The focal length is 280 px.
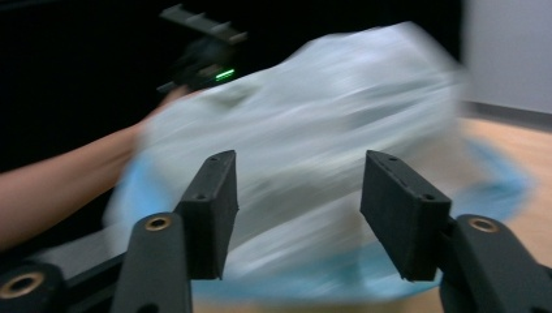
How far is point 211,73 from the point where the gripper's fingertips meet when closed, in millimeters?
290

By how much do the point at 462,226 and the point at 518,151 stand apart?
45.3 cm

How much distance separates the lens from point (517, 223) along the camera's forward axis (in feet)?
0.982

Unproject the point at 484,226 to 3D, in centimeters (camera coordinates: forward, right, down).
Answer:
(6.7, 5.0, 1.7)

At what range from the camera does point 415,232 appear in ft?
0.242

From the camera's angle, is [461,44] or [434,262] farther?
[461,44]

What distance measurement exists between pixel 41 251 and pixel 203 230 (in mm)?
1589

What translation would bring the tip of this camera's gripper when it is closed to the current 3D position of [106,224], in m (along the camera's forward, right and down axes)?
(1.189, -0.791, 0.312)

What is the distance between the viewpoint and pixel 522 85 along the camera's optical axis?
1.495m

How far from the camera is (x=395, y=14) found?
1.418m

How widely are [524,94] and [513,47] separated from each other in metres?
0.257

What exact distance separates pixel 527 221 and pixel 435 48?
1551 millimetres

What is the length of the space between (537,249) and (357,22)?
1424mm

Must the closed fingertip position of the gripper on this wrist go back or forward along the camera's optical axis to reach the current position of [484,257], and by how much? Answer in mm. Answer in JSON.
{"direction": "back", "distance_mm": 55}

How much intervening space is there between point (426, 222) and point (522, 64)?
6.311 feet

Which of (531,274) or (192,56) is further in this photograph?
(192,56)

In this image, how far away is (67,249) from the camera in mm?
1319

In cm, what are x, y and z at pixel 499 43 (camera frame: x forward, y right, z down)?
(150.4, 119.9, -60.1)

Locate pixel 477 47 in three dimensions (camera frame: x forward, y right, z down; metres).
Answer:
(1.600, 1.150, -0.617)

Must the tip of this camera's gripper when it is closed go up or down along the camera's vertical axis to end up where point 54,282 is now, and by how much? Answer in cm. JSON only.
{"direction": "down", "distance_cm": 1.9}

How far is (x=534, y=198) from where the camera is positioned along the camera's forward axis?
323 mm

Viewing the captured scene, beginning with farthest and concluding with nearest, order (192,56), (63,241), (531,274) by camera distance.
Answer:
(63,241) → (192,56) → (531,274)

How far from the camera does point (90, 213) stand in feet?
4.079

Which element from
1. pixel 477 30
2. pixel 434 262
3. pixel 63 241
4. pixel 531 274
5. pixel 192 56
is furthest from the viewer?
pixel 477 30

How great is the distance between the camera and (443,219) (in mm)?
72

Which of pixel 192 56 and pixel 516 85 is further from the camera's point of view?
pixel 516 85

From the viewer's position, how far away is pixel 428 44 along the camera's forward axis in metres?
1.529
